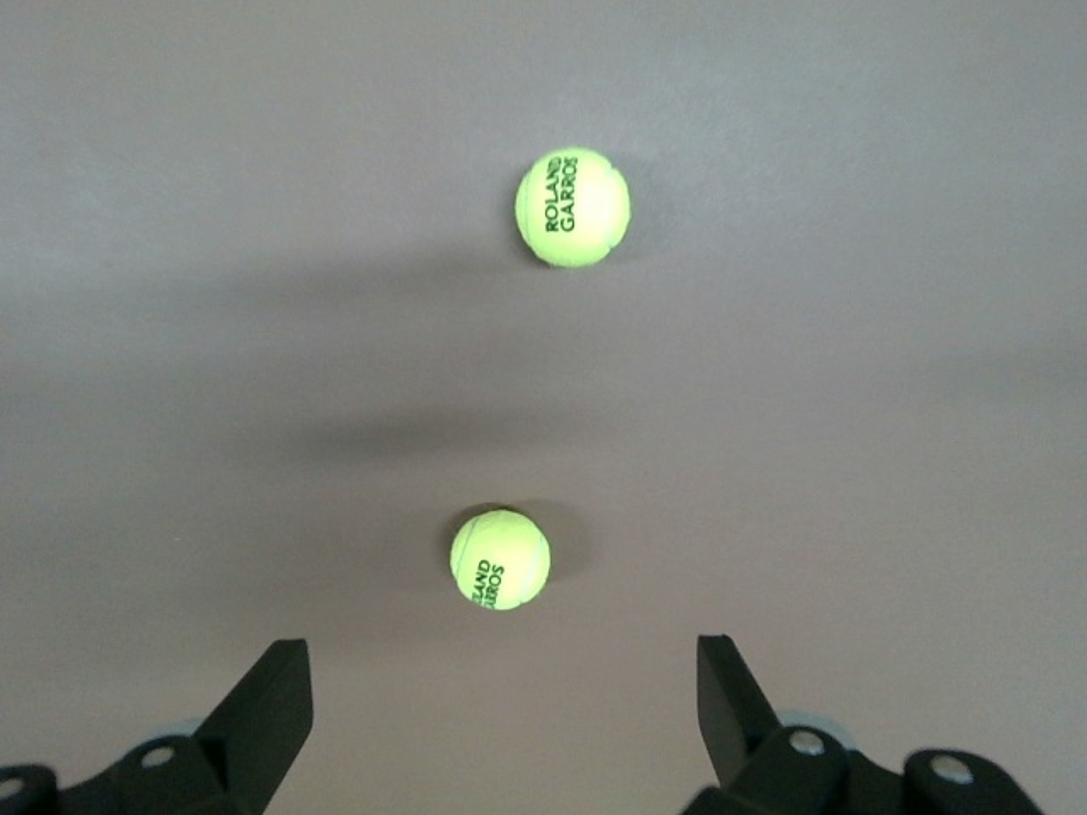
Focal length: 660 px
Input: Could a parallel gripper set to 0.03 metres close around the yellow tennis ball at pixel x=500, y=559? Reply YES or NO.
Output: NO
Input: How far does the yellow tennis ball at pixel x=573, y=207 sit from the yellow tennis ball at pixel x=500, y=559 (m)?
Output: 0.226 metres
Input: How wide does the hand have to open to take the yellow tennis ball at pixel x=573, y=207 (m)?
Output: 0.064 metres
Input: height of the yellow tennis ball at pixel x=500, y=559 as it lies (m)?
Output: 0.060 metres
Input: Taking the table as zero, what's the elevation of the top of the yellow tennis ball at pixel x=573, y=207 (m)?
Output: 0.062 metres
